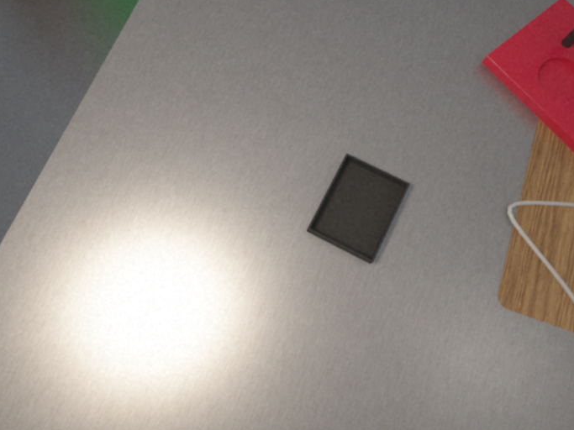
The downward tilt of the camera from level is 78 deg.
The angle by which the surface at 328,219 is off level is 0 deg.
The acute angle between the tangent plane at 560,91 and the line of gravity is 90 deg.
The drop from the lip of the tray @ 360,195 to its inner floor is 1.3 centimetres.
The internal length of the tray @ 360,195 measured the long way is 8.8 centimetres.
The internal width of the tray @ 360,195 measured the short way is 6.9 centimetres.
